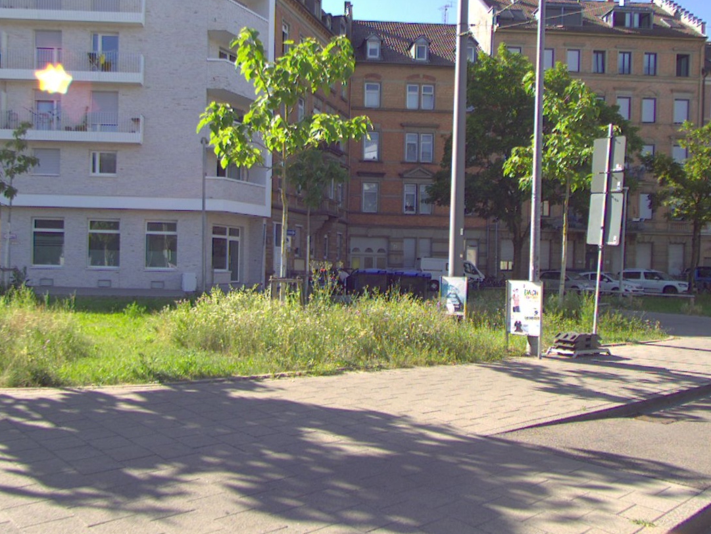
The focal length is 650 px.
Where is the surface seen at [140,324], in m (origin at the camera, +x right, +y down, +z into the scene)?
(-4.36, 1.13, 12.86)

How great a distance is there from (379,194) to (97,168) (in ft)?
72.7

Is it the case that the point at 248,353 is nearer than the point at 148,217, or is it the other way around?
the point at 248,353

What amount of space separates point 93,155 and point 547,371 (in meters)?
27.2

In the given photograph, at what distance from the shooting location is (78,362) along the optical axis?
311 inches

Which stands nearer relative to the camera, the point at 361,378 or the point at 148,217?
the point at 361,378

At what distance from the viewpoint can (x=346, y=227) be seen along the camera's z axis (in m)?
47.1

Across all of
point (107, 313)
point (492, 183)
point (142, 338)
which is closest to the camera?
point (142, 338)

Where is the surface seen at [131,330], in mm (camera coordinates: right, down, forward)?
(-4233, 1144, 11943)

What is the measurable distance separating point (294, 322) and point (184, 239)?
23.0 metres

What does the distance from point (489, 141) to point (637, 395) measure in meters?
23.6

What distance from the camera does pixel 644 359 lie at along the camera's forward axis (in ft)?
37.6

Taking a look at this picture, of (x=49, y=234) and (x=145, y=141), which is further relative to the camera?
(x=49, y=234)

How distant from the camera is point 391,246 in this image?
47.8 m

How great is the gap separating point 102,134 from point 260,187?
8.29m

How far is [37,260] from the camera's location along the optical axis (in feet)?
101

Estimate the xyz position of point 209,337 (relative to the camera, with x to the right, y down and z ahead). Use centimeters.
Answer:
(-221, 102, 968)

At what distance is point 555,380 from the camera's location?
889cm

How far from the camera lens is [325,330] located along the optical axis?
9.94m

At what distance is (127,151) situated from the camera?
30707 millimetres

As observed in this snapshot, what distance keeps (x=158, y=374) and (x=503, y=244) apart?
4370 cm

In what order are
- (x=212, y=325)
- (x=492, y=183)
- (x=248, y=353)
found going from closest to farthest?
1. (x=248, y=353)
2. (x=212, y=325)
3. (x=492, y=183)

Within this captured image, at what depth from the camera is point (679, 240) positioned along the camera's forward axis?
51108 millimetres
